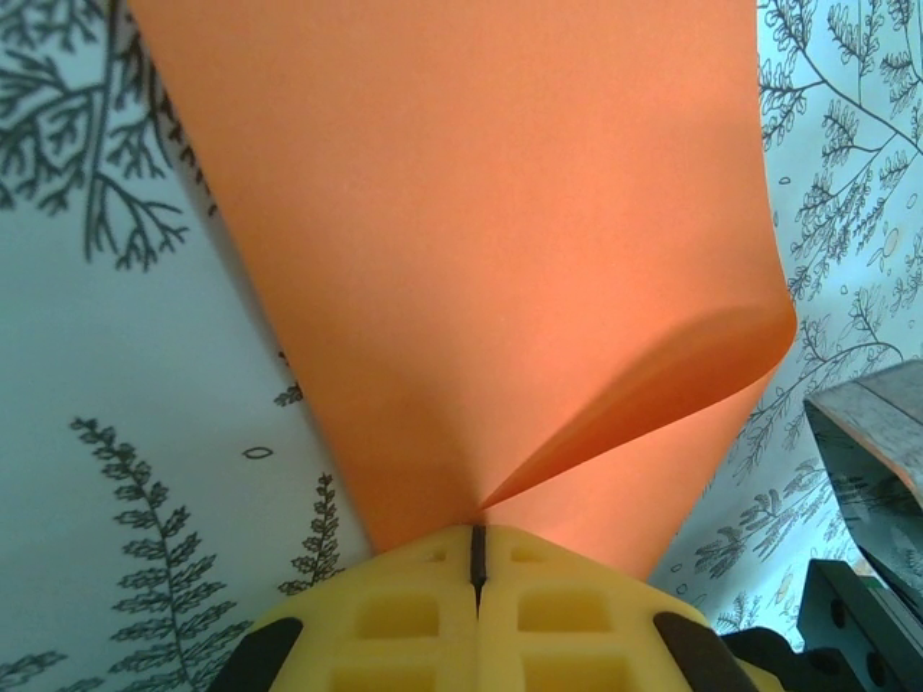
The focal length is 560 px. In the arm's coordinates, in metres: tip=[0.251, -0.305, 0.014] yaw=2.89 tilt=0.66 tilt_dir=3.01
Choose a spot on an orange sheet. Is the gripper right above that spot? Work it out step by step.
Orange sheet: pixel (495, 208)
Going straight down, the gripper lands at: (472, 547)
Gap right in the image ≈ 0.004 m
Gap up in the image ≈ 0.056 m
Image right, in the arm's axes = (cos(yaw), sin(yaw)) = (cos(2.89), sin(2.89)) = (-0.969, 0.249)
Image up, in the arm's axes = (-sin(yaw), cos(yaw)) = (-0.249, -0.969)
Move = gap right × image right + gap up × image up = 0.004 × (-0.969, 0.249) + 0.056 × (-0.249, -0.969) = (-0.018, -0.053) m
Target = tip + move = (0.251, -0.305) + (-0.018, -0.053) = (0.233, -0.358) m
Distance to move = √((-0.018)² + (-0.053)²) = 0.056 m
Lined up (within 0.02 m)? 0.056 ≥ 0.02, so no
